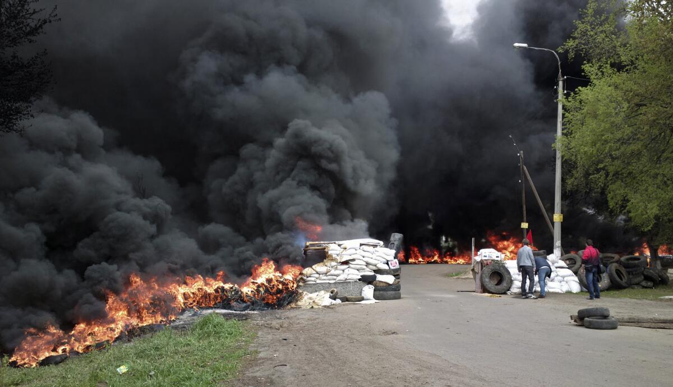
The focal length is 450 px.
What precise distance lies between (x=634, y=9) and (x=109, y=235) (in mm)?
20210

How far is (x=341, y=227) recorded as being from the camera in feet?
72.4

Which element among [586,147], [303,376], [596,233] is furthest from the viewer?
[596,233]

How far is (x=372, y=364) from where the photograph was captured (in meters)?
5.70

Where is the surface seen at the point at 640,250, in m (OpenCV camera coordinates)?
(22.96, 4.35, 33.72)

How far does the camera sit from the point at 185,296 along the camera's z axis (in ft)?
52.1

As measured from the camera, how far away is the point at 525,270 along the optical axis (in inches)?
527

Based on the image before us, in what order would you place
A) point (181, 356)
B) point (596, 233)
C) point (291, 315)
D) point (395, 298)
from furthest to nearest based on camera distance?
point (596, 233) → point (395, 298) → point (291, 315) → point (181, 356)

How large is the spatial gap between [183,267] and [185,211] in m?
11.2

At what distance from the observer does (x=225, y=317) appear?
11.3 m

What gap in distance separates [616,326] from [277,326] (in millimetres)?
6349

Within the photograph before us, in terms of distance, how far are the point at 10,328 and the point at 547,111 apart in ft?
127

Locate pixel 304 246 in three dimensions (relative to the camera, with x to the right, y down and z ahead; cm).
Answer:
(-125, 205, 1723)

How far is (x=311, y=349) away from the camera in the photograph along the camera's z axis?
6848 millimetres

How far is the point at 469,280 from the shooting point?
2191 centimetres

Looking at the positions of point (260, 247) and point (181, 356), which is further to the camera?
point (260, 247)

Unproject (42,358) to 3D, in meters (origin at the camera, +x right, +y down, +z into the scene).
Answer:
(-9.28, 5.21, 14.07)

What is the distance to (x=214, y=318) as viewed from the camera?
9047 mm

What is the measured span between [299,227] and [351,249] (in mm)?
7535

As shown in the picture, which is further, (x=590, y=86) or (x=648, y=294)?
(x=590, y=86)

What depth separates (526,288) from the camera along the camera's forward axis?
14672 millimetres

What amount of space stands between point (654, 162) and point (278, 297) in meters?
12.5

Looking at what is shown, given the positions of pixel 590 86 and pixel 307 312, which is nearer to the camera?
pixel 307 312
